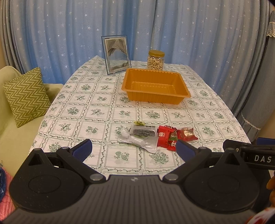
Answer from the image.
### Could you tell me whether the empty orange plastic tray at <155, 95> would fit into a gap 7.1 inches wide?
no

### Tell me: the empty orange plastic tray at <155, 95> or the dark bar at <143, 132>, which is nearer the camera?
Comparing the empty orange plastic tray at <155, 95> with the dark bar at <143, 132>, the nearer to the camera is the dark bar.

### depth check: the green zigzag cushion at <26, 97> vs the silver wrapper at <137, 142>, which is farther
Of the green zigzag cushion at <26, 97> and the silver wrapper at <137, 142>, the more remote from the camera is the green zigzag cushion.

